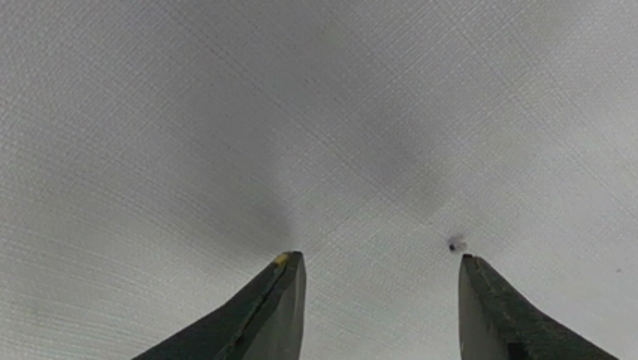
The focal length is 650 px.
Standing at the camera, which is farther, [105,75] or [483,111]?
[483,111]

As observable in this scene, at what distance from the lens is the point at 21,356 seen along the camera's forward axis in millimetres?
159

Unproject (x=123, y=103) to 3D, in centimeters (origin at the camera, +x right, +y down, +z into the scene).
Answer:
(-3.7, -1.5, 12.9)

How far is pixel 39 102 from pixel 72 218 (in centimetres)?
2.7

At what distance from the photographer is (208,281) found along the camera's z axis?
6.24 inches

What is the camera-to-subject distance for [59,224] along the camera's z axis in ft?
0.464

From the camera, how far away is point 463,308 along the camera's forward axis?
0.431 feet

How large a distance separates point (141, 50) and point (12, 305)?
6.8 centimetres

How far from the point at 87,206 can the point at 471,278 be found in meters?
0.081

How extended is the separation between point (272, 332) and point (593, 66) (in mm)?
99

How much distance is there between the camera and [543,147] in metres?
0.157

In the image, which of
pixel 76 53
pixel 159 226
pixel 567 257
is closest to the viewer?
pixel 76 53

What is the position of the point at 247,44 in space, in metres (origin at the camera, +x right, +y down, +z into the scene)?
(-0.013, -0.026, 0.127)

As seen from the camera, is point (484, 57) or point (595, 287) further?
point (595, 287)

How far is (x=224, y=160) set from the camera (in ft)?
0.461

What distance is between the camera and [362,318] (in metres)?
0.177

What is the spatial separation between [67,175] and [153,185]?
0.016 meters

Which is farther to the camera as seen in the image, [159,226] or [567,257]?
[567,257]

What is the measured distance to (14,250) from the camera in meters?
0.142

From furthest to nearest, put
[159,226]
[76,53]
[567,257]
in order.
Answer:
[567,257] > [159,226] > [76,53]

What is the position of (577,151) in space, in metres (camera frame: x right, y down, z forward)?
(0.067, -0.007, 0.160)

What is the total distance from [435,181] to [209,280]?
0.195 ft

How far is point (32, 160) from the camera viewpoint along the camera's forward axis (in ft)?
0.433
